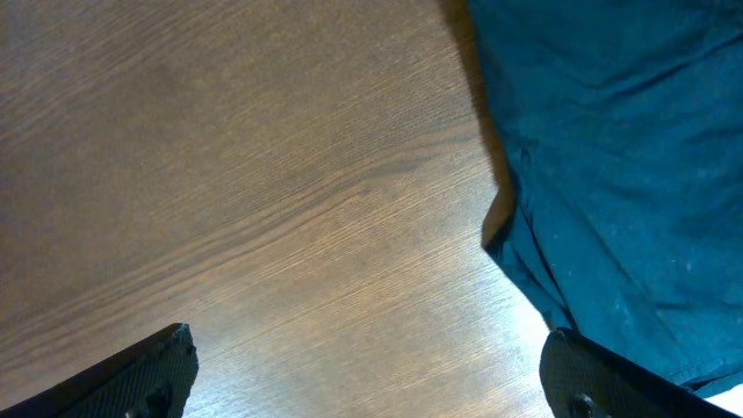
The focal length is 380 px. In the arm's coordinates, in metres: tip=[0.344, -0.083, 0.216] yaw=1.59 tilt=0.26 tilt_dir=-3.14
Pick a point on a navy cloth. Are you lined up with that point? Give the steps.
Navy cloth: pixel (612, 74)
Spot straight below the gripper: (368, 203)
Gap right in the picture ≈ 0.173 m
Gap up in the picture ≈ 0.099 m
Picture right, in the arm's axes = (cos(yaw), sin(yaw)) = (cos(1.59), sin(1.59)) = (-0.019, 1.000)
Picture up, in the arm's axes = (-sin(yaw), cos(yaw)) = (-1.000, -0.019)
Move = gap right × picture right + gap up × picture up = 0.173 × (-0.019, 1.000) + 0.099 × (-1.000, -0.019) = (-0.102, 0.171) m
New position = tip + move = (0.344, -0.083) + (-0.102, 0.171) = (0.242, 0.088) m
Distance to move = √((-0.102)² + 0.171²) = 0.199 m
Lined up (within 0.02 m)? 0.199 ≥ 0.02, so no
